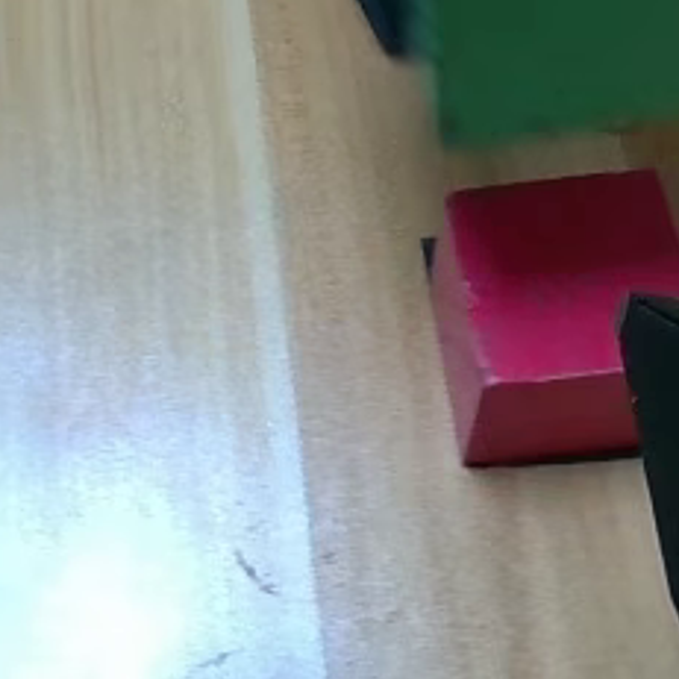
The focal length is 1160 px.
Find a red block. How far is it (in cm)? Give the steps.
Location: (539, 266)
Edges: (550, 180), (582, 454)
Size in the image = √((582 - 550)² + (454 - 180)²) = 276 px
True size ≈ 5.3 cm
Distance from the camera = focal length · true size / size in the image = 1160 · 5.3 / 276 = 22.3 cm
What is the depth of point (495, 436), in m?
0.217
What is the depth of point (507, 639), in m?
0.212
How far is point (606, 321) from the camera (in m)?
0.202
